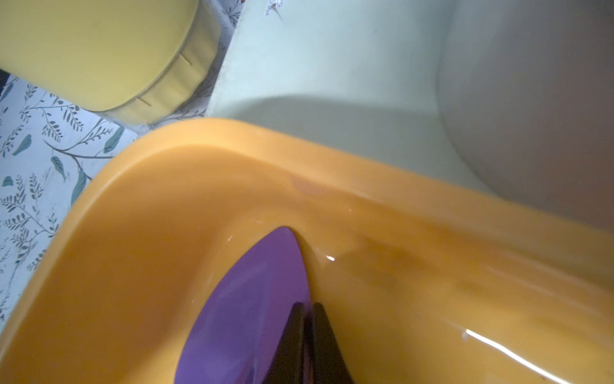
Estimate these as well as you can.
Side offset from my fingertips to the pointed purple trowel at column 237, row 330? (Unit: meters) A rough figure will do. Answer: Roughly 0.03 m to the left.
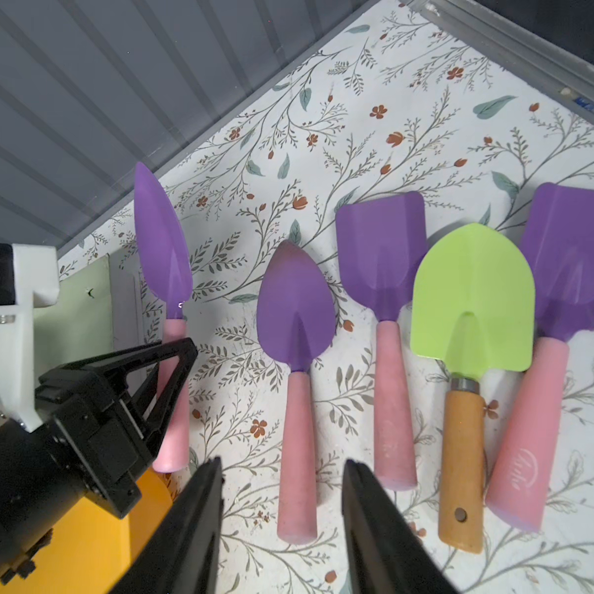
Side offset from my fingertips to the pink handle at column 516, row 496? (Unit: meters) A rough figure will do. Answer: Roughly 0.12 m to the right.
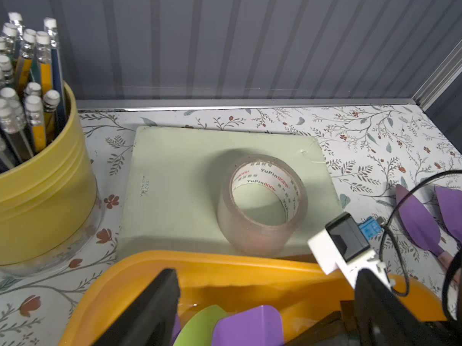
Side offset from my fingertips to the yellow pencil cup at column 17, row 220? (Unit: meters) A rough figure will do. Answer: Roughly 0.17 m to the left.
